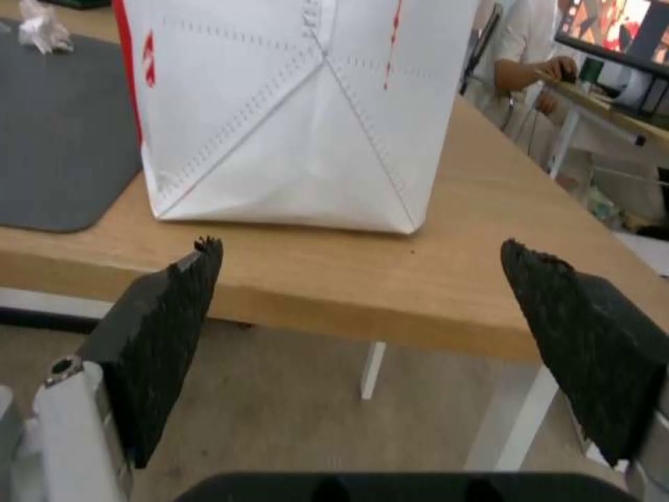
Q1. Give me the range from the camera to the point at [385, 378]. A rough figure will do.
A1. I'd say 128 cm.

Q2. What's the depth of the point at [585, 24] in this frame? A rough figure will do.
A2. It's roughly 105 cm from the lens.

Q3. Depth of the point at [148, 103] from the viewer? A rough figure will do.
A3. Around 21 cm.

Q4. which is nearer, the point at [499, 342] or the point at [424, 436]
A4. Pretty sure it's the point at [499, 342].

